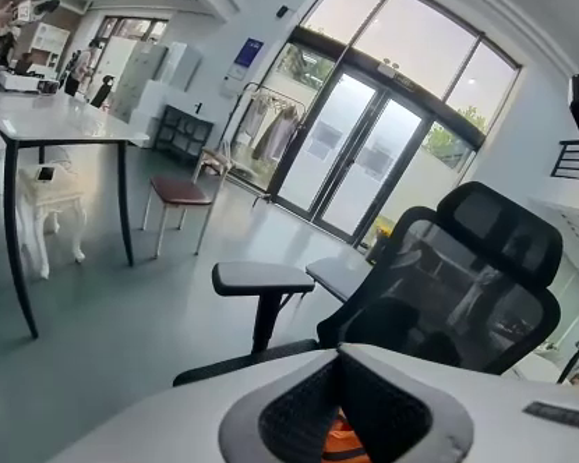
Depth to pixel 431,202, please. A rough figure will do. Roughly 288 centimetres from the viewpoint.
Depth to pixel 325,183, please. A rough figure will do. Roughly 325 centimetres from the viewpoint.
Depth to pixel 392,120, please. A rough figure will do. Roughly 274 centimetres from the viewpoint.
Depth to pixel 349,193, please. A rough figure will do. Roughly 321 centimetres from the viewpoint.
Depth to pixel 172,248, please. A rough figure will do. Roughly 149 centimetres from the viewpoint.
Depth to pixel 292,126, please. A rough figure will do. Roughly 284 centimetres from the viewpoint.
